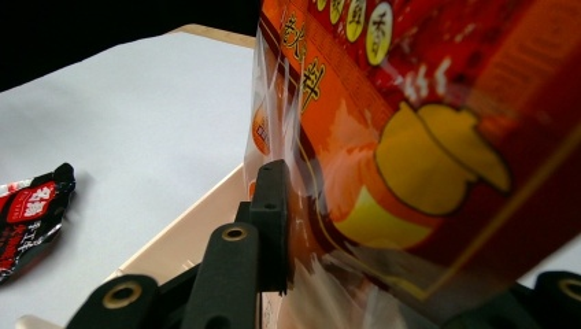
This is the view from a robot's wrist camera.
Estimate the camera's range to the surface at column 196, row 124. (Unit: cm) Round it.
Its depth is about 36 centimeters.
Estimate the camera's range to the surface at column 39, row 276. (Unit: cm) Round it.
Its depth is about 23 centimeters.
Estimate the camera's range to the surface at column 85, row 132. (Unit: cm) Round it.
Its depth is about 38 centimeters.
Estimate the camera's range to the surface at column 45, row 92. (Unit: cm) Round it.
Its depth is about 47 centimeters.
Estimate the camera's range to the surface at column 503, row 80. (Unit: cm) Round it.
Its depth is about 3 centimeters.
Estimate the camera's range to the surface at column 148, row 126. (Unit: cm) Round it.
Its depth is about 37 centimeters.
